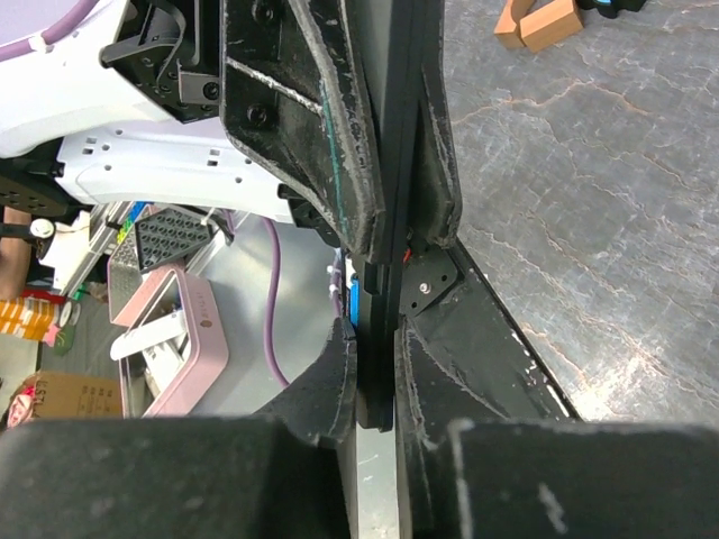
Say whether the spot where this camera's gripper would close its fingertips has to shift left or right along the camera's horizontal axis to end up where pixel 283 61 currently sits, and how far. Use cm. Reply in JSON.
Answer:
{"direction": "left", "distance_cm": 2.8}

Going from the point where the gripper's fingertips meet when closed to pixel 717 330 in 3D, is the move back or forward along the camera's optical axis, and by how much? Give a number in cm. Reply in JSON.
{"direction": "forward", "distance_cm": 14.5}

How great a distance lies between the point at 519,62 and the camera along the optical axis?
472mm

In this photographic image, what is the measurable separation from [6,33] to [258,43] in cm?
57.9

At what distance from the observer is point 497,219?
437 mm

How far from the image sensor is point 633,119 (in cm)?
37.4

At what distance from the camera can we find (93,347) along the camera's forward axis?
3.274m

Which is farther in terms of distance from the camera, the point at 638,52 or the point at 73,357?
the point at 73,357

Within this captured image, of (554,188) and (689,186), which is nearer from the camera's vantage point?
(689,186)

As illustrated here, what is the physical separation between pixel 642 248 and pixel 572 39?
0.219 m

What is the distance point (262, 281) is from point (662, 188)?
49.1 centimetres

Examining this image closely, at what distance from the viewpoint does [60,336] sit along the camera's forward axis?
386.8cm

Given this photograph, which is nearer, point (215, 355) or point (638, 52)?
point (638, 52)

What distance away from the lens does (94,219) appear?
1.224 metres

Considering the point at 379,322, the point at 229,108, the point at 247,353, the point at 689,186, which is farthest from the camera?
the point at 247,353

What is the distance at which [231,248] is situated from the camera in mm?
763

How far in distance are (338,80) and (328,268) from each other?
18.41 inches

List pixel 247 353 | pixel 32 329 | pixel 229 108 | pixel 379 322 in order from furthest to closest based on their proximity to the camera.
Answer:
pixel 32 329 > pixel 247 353 > pixel 229 108 > pixel 379 322

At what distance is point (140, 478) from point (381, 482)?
0.093m

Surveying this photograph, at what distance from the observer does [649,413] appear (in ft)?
1.006

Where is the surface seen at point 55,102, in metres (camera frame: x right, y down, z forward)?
(-0.193, -0.106, 0.317)

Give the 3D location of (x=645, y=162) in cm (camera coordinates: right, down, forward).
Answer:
(21.8, -8.2, 35.7)

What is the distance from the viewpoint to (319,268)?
594 millimetres

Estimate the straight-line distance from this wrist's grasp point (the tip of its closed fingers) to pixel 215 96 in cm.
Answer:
9.3

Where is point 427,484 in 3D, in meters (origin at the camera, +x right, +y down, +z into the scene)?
(0.007, 0.021, 0.047)

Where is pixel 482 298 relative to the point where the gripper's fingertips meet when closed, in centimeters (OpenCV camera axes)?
(10.2, 0.8, 27.1)

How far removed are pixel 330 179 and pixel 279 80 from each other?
0.124 ft
